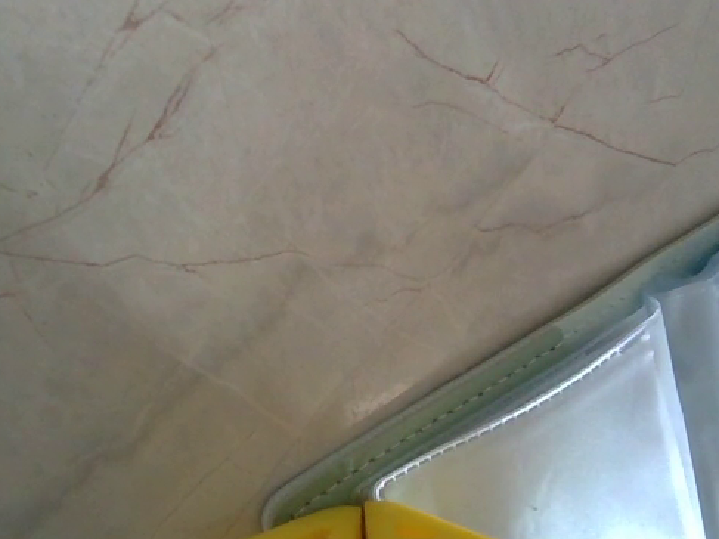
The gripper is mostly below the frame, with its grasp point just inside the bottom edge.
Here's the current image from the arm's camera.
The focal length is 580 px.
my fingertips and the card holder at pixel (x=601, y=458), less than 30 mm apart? Nope.
